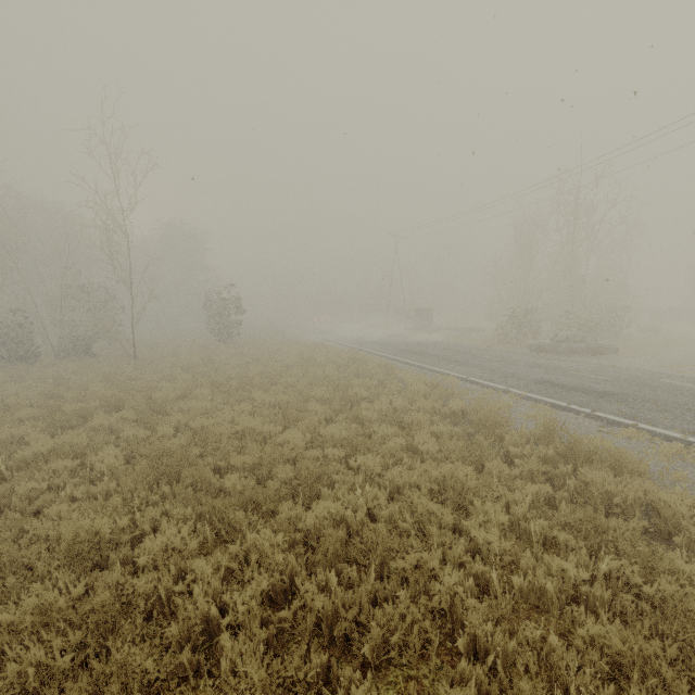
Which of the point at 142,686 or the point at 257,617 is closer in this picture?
the point at 142,686

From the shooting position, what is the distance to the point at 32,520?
504 cm

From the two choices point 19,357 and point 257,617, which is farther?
point 19,357

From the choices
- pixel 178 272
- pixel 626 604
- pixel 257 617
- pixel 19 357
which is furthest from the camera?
pixel 178 272

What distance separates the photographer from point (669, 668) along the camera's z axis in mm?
2598

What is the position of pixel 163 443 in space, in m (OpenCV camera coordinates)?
(-3.77, 1.97, 7.12)

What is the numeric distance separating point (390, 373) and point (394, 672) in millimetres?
11339

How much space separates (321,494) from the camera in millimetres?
5621

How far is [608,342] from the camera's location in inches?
768

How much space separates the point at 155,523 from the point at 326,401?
6.26 m

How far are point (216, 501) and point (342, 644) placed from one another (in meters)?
2.48

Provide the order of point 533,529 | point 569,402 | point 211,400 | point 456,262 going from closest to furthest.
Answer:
point 533,529 → point 569,402 → point 211,400 → point 456,262

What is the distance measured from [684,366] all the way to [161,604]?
2059cm

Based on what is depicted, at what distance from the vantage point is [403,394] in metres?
10.1

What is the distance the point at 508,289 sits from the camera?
101ft

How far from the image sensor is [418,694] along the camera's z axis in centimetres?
295

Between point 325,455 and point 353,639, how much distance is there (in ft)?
13.5

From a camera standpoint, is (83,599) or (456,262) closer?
(83,599)

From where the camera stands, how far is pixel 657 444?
287 inches

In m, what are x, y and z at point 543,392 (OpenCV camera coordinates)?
(6.19, 1.42, 10.97)

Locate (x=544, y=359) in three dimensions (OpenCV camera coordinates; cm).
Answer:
(933, 59, 1645)

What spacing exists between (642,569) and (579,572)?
2.01ft
